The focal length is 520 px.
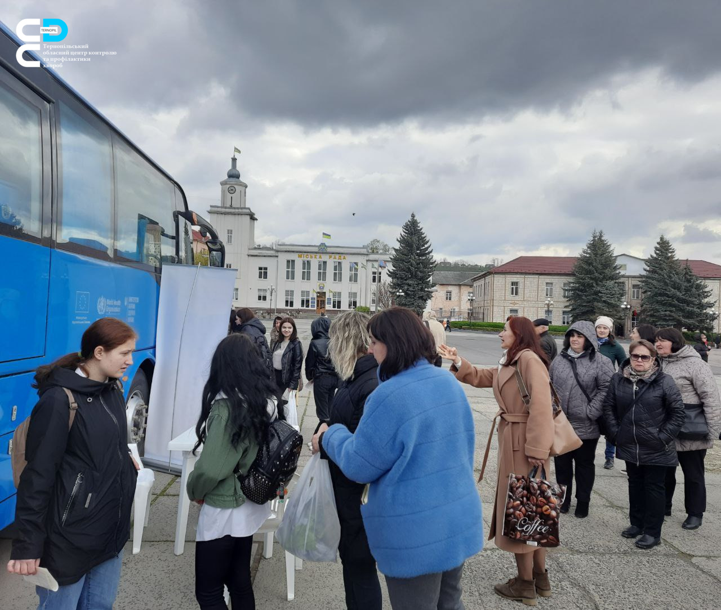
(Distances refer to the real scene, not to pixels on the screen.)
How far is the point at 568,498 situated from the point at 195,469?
4153mm

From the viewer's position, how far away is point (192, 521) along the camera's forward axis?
14.8 feet

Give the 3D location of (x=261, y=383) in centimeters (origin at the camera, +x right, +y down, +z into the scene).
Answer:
(-49, 39, 255)

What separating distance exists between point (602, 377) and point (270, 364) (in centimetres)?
458

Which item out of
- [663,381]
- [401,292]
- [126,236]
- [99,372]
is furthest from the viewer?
[401,292]

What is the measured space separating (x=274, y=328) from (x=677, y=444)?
5.45 meters

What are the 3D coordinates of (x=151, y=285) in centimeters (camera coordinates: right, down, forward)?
(-239, -23, 593)

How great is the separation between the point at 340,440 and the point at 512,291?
236 feet

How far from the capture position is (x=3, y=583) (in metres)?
3.38

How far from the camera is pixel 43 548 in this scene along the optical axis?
207cm

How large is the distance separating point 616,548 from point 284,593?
9.07 feet

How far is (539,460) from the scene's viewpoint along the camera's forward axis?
337 cm

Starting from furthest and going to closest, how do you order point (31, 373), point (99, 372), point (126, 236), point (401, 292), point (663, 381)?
point (401, 292) > point (126, 236) > point (663, 381) > point (31, 373) > point (99, 372)

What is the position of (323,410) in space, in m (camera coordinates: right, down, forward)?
(-0.52, 1.49, 7.31)

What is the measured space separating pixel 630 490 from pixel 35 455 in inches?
185

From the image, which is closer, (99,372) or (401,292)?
(99,372)

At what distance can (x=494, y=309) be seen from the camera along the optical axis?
7125 centimetres

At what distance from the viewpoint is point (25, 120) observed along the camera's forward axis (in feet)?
11.9

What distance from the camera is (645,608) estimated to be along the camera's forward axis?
3367 mm

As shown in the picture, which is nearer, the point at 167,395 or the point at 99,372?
the point at 99,372

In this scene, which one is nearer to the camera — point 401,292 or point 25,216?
point 25,216

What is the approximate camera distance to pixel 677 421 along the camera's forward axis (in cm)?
438

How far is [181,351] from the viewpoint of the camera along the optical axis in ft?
17.8
